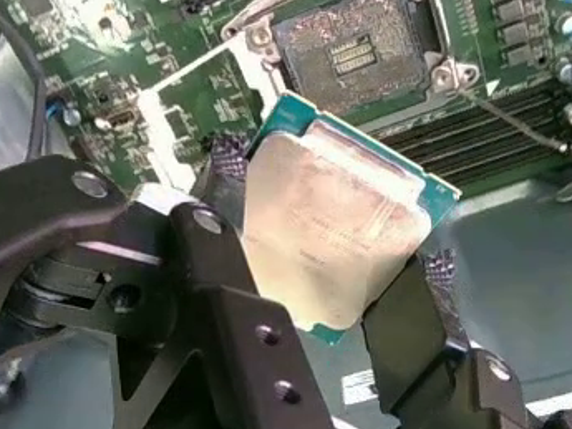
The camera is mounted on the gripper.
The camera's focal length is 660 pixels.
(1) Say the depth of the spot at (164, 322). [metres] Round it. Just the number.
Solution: 0.11
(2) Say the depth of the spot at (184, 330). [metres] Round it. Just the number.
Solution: 0.09
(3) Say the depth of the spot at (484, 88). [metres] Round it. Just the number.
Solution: 0.31
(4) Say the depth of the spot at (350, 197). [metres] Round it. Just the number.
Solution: 0.14
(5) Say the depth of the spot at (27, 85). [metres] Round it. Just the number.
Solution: 0.33
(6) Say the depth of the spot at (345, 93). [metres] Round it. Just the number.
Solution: 0.31
